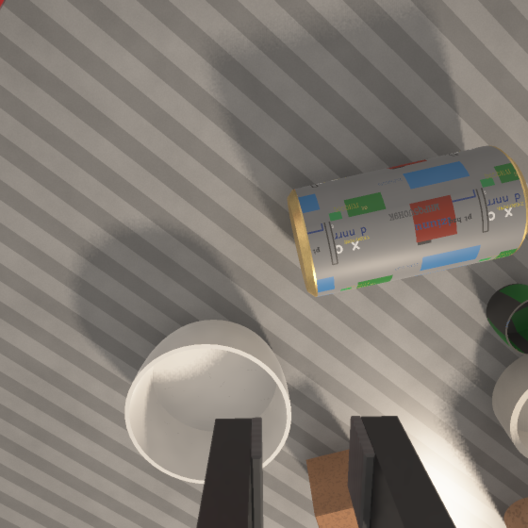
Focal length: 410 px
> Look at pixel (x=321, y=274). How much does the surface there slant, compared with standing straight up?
~71°
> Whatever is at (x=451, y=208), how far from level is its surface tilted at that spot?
~17°
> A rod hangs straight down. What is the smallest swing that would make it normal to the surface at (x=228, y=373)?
~0°
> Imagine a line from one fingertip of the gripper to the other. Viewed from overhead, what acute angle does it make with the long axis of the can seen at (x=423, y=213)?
~12°
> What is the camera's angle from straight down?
~18°
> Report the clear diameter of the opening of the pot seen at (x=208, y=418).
~10.3 cm
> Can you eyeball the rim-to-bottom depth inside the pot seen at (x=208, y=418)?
~4.4 cm
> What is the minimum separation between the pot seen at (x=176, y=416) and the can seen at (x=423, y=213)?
~5.2 cm
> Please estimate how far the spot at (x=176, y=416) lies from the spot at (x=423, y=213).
~23.5 cm
